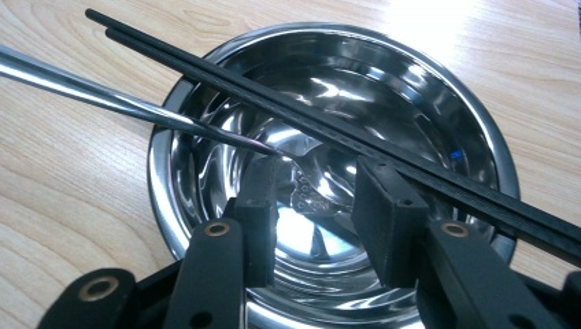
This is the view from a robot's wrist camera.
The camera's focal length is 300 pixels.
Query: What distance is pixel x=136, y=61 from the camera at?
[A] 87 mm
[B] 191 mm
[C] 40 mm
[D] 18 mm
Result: [B]
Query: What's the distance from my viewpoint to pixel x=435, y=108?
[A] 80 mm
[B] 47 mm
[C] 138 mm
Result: [C]
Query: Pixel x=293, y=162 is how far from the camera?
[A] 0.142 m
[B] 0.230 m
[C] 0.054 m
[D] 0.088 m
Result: [A]
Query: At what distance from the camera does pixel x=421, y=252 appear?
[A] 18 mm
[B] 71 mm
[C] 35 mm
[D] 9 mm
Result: [B]
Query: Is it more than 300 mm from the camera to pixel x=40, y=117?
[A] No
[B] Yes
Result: [A]
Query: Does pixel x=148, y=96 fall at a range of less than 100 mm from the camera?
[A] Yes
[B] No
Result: [B]
